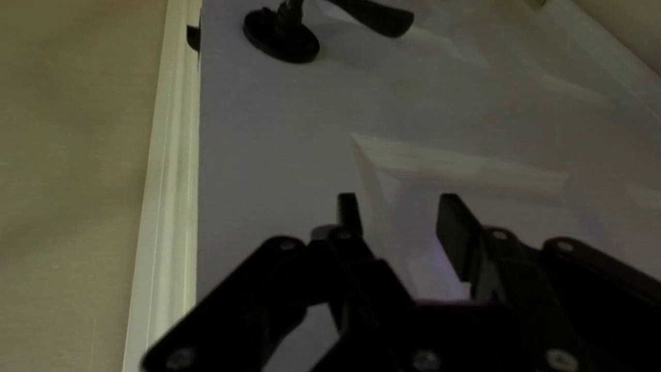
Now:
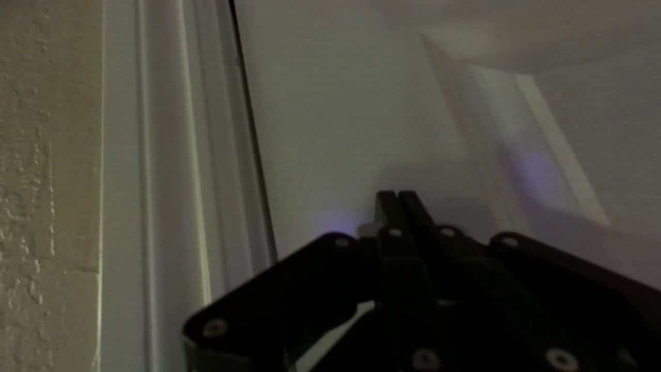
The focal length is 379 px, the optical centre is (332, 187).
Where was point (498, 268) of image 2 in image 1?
on the gripper
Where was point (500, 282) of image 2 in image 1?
on the gripper
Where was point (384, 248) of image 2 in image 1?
on the gripper
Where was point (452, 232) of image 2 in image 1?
on the gripper
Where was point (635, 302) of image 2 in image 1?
on the gripper
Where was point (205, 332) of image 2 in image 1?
on the gripper
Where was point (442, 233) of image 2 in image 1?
on the gripper
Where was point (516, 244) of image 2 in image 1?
on the gripper
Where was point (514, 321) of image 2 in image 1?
on the gripper
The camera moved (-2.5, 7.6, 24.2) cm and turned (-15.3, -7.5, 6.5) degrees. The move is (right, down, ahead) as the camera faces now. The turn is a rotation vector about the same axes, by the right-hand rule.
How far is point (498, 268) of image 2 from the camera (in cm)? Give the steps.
Match in image 1: it moves with the camera, so can't triangulate
Depth by eye ≈ 10.3 cm
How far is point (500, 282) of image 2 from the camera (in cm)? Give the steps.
Match in image 1: it moves with the camera, so can't triangulate
Depth by eye ≈ 9.7 cm
